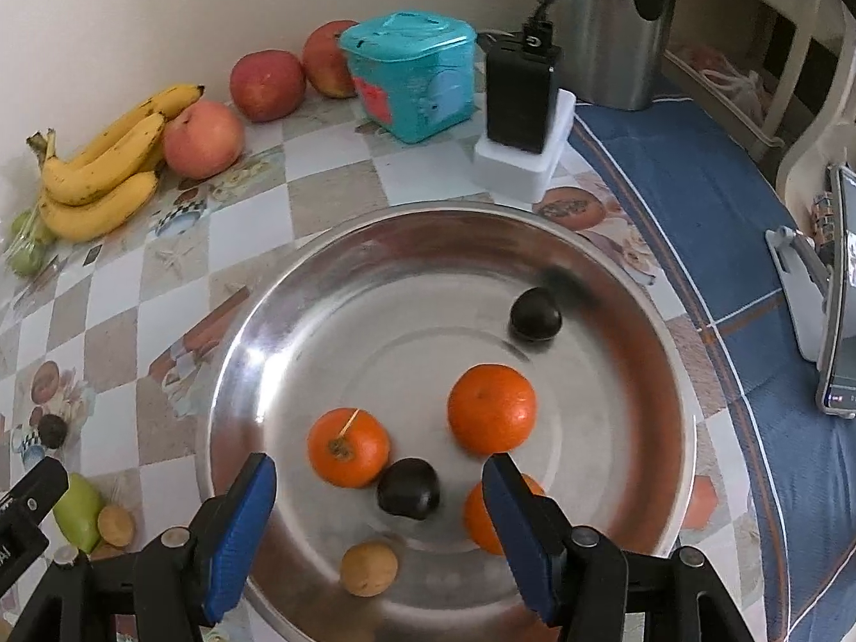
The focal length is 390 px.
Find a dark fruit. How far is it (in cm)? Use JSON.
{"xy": [409, 487], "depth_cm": 15.9}
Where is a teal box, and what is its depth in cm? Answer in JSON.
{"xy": [411, 78], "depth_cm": 20.7}
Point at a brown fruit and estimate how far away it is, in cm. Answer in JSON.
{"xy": [370, 569], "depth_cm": 14.9}
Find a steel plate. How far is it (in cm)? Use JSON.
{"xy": [411, 304], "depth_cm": 21.2}
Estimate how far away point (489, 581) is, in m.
0.156
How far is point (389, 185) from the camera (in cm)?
25.0
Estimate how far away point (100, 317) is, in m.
0.263
